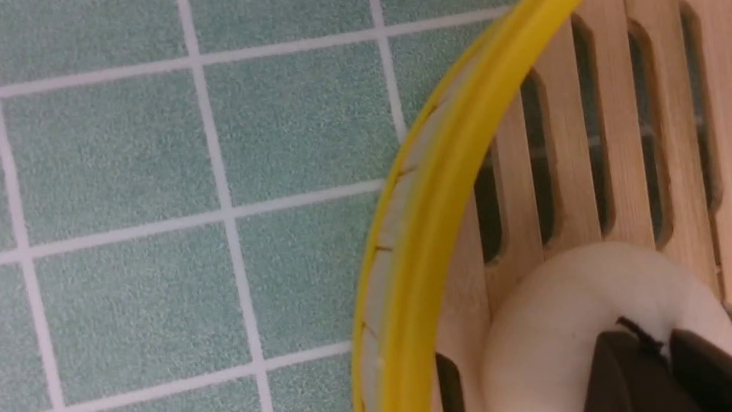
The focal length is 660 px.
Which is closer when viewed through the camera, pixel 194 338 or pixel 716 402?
pixel 716 402

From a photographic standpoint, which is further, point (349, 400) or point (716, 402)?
point (349, 400)

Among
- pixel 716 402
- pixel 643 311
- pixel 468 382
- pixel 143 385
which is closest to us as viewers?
pixel 716 402

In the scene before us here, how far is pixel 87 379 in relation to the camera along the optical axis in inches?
6.53

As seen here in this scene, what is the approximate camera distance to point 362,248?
0.176 metres

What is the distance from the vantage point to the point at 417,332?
4.12 inches

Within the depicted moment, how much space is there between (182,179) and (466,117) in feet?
0.299

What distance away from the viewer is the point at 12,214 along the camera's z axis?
16.5cm

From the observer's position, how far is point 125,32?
171 millimetres

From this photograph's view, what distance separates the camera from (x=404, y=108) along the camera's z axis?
17.8 cm

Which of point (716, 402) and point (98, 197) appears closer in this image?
point (716, 402)

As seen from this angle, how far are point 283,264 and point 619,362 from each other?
0.094m

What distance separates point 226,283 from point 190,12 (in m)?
0.070

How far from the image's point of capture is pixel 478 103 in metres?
0.104

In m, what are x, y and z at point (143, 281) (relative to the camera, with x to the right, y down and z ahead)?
(-0.055, 0.019, 0.168)

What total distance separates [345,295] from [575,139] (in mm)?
70

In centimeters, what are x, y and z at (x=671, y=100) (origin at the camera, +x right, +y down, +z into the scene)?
(7.2, -2.5, 15.5)

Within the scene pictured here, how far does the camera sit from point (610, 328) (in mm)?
122

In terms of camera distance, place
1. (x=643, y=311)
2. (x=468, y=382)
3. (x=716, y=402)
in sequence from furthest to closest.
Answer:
(x=468, y=382) → (x=643, y=311) → (x=716, y=402)

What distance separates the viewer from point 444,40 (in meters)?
0.181

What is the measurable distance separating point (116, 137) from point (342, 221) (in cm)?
6.0

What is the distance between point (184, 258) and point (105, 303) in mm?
22

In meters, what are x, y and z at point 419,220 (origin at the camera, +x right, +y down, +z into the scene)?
(0.008, 0.002, 0.104)
